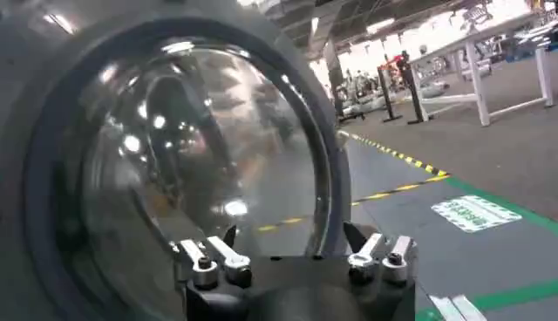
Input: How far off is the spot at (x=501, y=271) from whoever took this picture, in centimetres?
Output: Roughly 78.9 cm.
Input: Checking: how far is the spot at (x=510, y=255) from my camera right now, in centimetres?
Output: Roughly 84.6 cm from the viewpoint.
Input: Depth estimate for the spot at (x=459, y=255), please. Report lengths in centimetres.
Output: Estimated at 92.1 cm.
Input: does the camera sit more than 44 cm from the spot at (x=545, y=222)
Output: yes
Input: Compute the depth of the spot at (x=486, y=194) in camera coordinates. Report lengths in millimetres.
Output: It's about 1269 mm away.
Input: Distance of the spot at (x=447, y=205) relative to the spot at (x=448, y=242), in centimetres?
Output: I'd say 32.7 cm.
